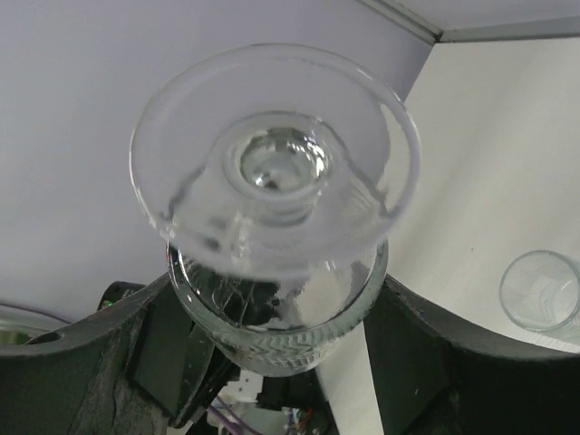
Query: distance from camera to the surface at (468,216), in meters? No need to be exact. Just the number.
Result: 0.52
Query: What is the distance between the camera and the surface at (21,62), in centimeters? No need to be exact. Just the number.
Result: 65
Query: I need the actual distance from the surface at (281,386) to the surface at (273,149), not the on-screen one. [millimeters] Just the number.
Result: 690
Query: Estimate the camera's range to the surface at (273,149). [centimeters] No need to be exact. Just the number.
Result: 9
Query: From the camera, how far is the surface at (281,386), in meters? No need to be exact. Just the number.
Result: 0.69
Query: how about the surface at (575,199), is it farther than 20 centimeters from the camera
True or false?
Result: true
